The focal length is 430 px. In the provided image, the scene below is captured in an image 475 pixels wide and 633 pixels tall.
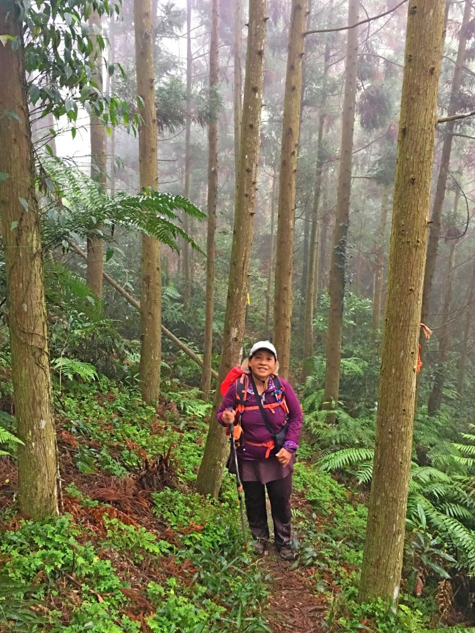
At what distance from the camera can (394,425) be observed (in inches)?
135

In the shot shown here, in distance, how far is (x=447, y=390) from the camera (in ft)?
51.9

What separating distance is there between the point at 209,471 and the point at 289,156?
4.98 metres

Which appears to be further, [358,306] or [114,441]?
[358,306]

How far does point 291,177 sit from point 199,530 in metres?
5.23

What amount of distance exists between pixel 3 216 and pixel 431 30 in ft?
11.0

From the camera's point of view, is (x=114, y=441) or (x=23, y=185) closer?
(x=23, y=185)

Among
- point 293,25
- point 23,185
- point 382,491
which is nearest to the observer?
point 23,185

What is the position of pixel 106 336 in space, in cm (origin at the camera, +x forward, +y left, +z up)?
(850, 261, -40)

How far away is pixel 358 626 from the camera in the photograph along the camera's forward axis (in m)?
3.51

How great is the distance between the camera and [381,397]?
350 cm

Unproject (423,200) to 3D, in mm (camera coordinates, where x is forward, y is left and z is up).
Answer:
(3274, -1409, 877)

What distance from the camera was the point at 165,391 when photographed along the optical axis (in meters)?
9.04

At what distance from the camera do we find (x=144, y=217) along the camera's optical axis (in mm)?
3651

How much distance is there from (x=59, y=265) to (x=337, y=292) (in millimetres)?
8421

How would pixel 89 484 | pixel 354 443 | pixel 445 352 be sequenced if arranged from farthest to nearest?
pixel 445 352
pixel 354 443
pixel 89 484

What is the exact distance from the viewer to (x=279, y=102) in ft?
65.5

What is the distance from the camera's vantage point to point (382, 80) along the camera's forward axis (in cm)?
1646

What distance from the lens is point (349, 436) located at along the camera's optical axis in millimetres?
9191

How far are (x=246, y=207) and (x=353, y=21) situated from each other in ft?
31.8

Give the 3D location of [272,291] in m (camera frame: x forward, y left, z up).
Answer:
(22.76, -1.84, 1.31)

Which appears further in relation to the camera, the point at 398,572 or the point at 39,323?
the point at 398,572

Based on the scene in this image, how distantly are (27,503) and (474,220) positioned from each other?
94.7 feet
